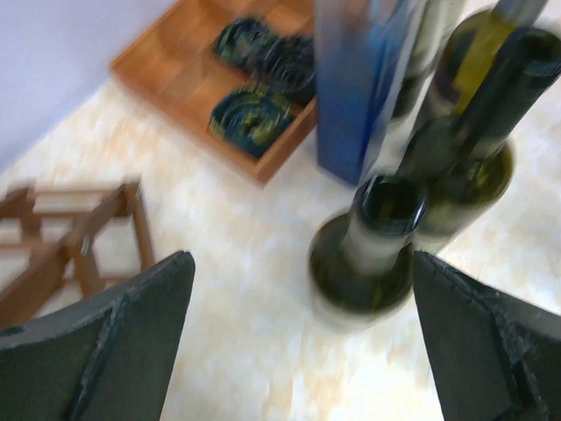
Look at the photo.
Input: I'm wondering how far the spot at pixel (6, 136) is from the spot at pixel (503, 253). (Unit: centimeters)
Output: About 62.0 cm, straight-line.
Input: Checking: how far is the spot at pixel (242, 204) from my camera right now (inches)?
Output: The camera is 18.3 in from the spot at pixel (242, 204).
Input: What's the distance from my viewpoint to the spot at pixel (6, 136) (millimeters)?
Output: I'd say 493 mm.
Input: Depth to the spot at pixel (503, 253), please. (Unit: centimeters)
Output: 41.3 cm from the camera.
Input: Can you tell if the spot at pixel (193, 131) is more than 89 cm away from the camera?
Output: no
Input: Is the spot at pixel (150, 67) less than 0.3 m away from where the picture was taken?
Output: no
